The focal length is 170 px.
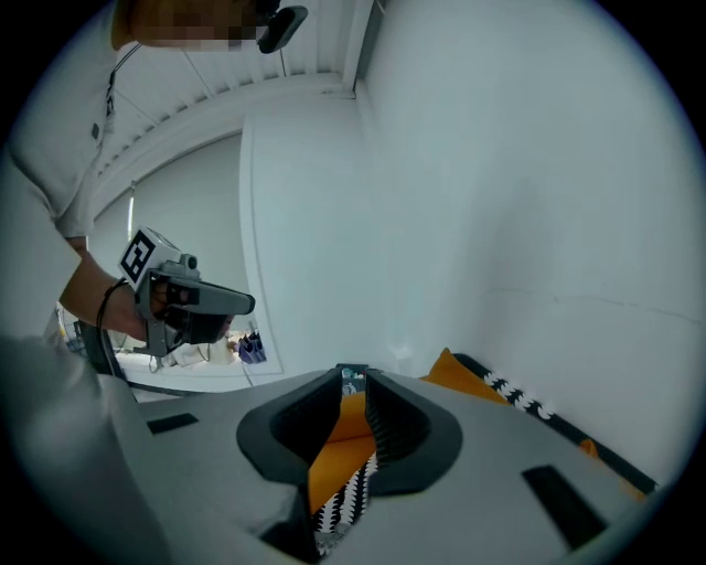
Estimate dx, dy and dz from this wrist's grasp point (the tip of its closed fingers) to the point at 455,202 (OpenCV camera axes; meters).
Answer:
(0.384, -0.348, 0.403)

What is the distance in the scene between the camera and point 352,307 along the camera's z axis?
1.24 m

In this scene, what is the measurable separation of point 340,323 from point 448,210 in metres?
1.01

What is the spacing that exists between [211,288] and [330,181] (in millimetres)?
1255

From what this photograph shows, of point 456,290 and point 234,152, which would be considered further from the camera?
point 234,152

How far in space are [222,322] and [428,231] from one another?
0.78m

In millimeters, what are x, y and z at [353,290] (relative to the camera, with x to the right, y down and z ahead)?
(19, 53, 1229)

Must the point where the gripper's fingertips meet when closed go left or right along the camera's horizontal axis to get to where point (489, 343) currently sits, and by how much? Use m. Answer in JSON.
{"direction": "right", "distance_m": 0.451}

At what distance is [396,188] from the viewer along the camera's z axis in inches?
34.44

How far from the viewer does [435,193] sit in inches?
23.52

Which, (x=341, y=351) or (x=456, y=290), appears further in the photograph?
(x=341, y=351)

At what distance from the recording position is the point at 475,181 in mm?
398

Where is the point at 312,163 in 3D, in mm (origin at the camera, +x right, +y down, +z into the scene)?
(-296, -929, 1106)

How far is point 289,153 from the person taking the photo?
3.512 ft

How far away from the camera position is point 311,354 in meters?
1.22

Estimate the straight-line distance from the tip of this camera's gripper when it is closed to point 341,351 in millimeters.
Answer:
1241

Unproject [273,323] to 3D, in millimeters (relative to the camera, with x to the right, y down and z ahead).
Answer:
(-582, 300, 1155)

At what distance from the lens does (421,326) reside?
819mm

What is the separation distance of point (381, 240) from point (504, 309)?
95.9cm

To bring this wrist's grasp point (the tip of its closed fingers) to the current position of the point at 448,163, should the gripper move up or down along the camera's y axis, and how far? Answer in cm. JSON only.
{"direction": "up", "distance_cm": 49.6}

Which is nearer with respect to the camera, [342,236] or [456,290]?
[456,290]

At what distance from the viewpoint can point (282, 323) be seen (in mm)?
1169

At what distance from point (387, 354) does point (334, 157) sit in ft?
5.30

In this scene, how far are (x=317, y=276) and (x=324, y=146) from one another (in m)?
1.06

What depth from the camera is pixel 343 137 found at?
111.1 cm
